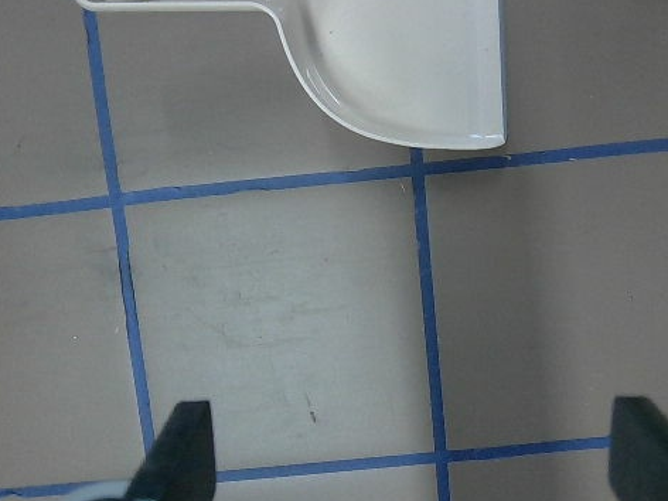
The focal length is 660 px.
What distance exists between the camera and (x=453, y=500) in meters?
0.544

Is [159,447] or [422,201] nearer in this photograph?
[159,447]

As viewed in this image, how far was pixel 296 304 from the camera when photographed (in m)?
0.529

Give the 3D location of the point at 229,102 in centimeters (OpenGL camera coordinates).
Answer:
(-8.0, 11.4, -51.2)

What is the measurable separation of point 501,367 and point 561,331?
0.181 feet

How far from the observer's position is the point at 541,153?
505 millimetres

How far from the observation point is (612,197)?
506 millimetres

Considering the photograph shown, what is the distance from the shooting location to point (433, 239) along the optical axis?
1.697 ft

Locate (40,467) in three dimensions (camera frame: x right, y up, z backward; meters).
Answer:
(-0.242, -0.179, -0.557)

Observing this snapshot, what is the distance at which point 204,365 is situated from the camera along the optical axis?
1.770ft

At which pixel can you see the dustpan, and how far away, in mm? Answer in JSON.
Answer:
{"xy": [395, 27], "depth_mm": 494}

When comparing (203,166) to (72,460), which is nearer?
(203,166)

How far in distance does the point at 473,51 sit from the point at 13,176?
36.8cm

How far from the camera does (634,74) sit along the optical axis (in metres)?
0.494

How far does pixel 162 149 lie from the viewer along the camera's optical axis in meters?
0.519

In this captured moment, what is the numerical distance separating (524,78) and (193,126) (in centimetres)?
25.7

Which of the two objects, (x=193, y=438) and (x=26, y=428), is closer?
(x=193, y=438)

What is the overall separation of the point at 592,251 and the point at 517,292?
67 mm
